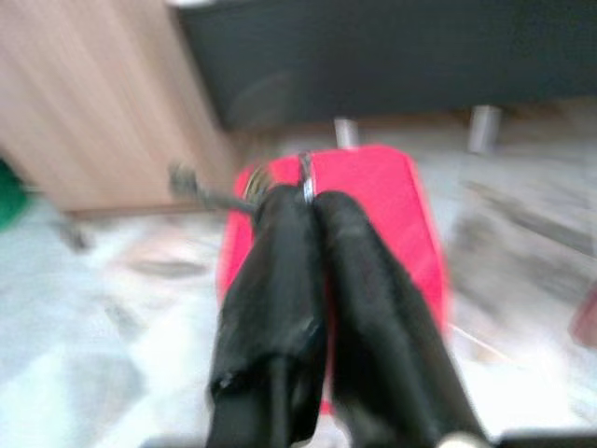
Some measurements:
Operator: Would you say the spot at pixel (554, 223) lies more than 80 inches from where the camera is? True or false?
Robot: false
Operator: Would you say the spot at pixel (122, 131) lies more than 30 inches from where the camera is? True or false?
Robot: true
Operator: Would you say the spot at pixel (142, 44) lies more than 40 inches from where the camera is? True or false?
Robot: false
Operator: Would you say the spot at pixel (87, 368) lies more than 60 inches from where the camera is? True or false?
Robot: false
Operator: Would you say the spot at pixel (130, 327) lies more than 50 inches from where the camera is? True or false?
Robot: false
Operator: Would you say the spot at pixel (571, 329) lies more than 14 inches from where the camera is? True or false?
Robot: true
